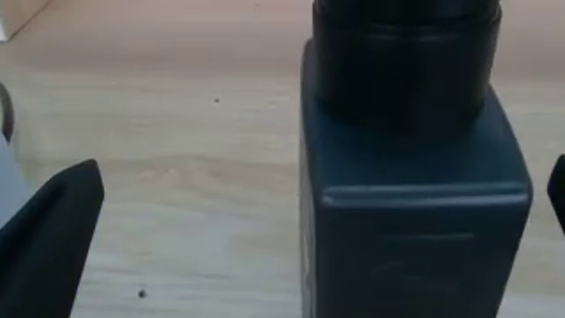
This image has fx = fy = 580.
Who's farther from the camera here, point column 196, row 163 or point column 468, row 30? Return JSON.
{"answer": "point column 196, row 163"}

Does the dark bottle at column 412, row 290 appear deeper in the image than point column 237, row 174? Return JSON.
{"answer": false}

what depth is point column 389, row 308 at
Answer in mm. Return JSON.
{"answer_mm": 94}

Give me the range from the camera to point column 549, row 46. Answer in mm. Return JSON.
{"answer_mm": 324}

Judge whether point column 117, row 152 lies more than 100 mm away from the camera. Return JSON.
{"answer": true}

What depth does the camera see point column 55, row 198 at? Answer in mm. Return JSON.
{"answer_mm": 105}

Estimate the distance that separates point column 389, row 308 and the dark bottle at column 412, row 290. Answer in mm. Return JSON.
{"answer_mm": 5}

